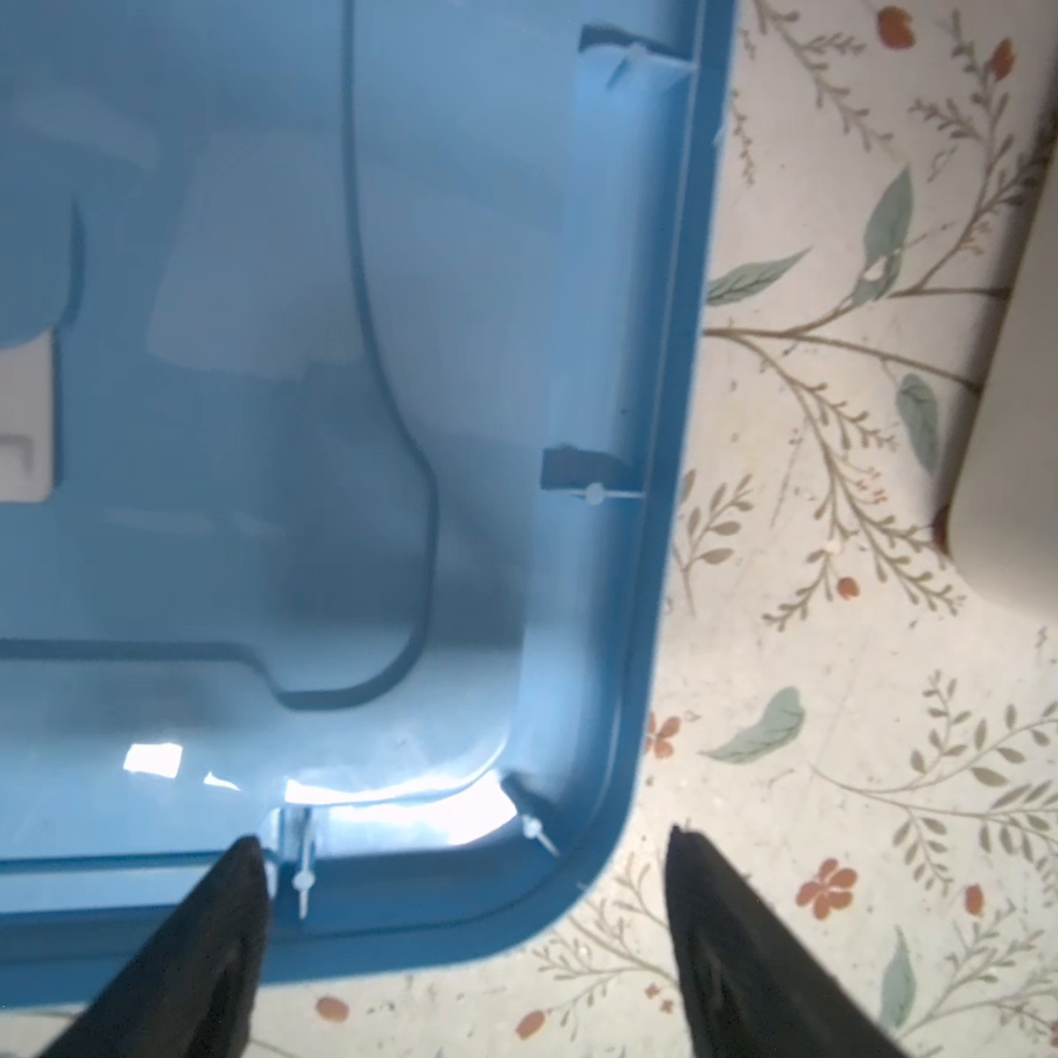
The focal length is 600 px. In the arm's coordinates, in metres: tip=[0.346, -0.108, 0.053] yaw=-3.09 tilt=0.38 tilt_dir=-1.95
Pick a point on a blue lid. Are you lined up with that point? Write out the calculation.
Blue lid: at (157, 339)
Going straight down, the gripper lands at: (434, 761)
Offset right in the picture ≈ -0.050 m
Offset up in the picture ≈ 0.080 m
Picture right, in the arm's axes = (cos(yaw), sin(yaw)) = (cos(-3.09), sin(-3.09)) = (-0.999, -0.052)
Picture up, in the arm's axes = (-sin(yaw), cos(yaw)) = (0.052, -0.999)
Move = offset right × picture right + offset up × picture up = -0.050 × (-0.999, -0.052) + 0.080 × (0.052, -0.999) = (0.054, -0.077) m
New position = tip + move = (0.346, -0.108) + (0.054, -0.077) = (0.400, -0.185) m
Length of the move = √(0.054² + (-0.077)²) = 0.094 m
Lined up (within 0.02 m)? 0.094 ≥ 0.02, so no
